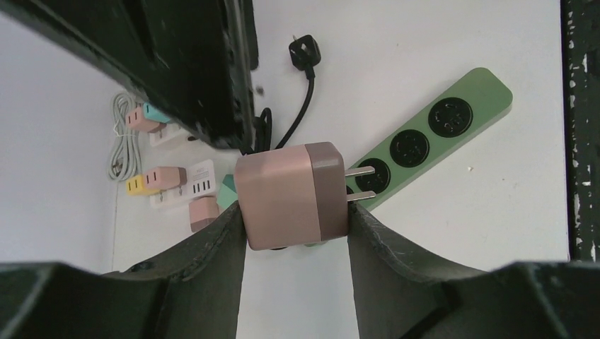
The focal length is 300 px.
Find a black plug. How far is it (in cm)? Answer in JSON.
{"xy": [305, 53], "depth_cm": 37.0}
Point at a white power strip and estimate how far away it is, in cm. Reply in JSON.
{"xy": [171, 135], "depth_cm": 48.8}
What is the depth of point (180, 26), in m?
0.073
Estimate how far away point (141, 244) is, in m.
0.556
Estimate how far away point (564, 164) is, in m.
0.251
